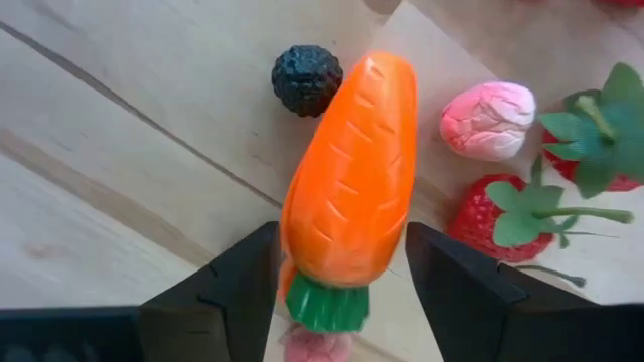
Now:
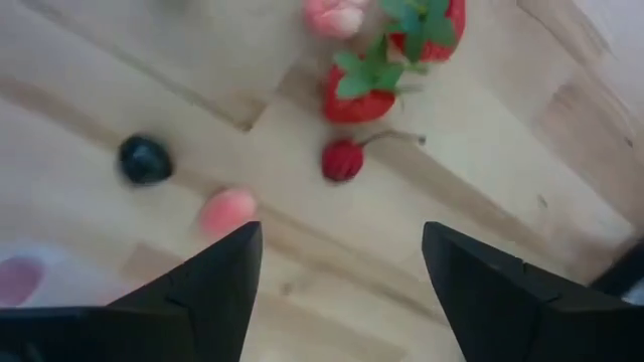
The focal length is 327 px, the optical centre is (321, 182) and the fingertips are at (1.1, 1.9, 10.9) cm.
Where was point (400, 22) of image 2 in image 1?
[571, 143]
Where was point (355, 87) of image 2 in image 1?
[516, 234]
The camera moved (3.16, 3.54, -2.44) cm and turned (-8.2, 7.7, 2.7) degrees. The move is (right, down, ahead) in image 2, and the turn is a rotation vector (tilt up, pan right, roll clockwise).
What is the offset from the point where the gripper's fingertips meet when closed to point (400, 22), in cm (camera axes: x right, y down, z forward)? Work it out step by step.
Match in image 1: (571, 143)
Lens distortion: small
Corrected for the turn = (571, 143) rotated by (8.2, -7.7, -2.7) degrees = (510, 90)
Disparity in x = 510 - 400 = 110 px
Pixels from centre = 510 - 321 = 189 px
Depth = (focal length * move right - pixels from centre * move ahead) / disparity = (327 * 3.16 - 189 * (-2.44)) / 110 = (1033.32 - (-461.16)) / 110 = 1494.48 / 110 = 13.6 cm
Right of the camera = (x - centre x) * depth / focal length = (400 - 321) * 13.6 / 327 = 3.3 cm
Down from the camera = (y - centre y) * depth / focal length = (22 - 182) * 13.6 / 327 = -6.7 cm
Offset = (right, down, depth) - fingertips = (3.3, -6.7, 13.6) - (1.1, 1.9, 10.9) = (2.2, -8.6, 2.7) cm
Would the fingertips close on that exact spot? no
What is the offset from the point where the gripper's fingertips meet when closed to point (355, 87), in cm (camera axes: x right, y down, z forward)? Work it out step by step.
Match in image 1: (516, 234)
Lens distortion: small
Corrected for the turn = (516, 234) rotated by (8.2, -7.7, -2.7) degrees = (460, 177)
Disparity in x = 460 - 355 = 105 px
Pixels from centre = 460 - 321 = 139 px
Depth = (focal length * move right - pixels from centre * move ahead) / disparity = (327 * 3.16 - 139 * (-2.44)) / 105 = (1033.32 - (-339.16)) / 105 = 1372.48 / 105 = 13.1 cm
Right of the camera = (x - centre x) * depth / focal length = (355 - 321) * 13.1 / 327 = 1.4 cm
Down from the camera = (y - centre y) * depth / focal length = (87 - 182) * 13.1 / 327 = -3.8 cm
Offset = (right, down, depth) - fingertips = (1.4, -3.8, 13.1) - (1.1, 1.9, 10.9) = (0.3, -5.7, 2.2) cm
Would the fingertips close on that exact spot? no
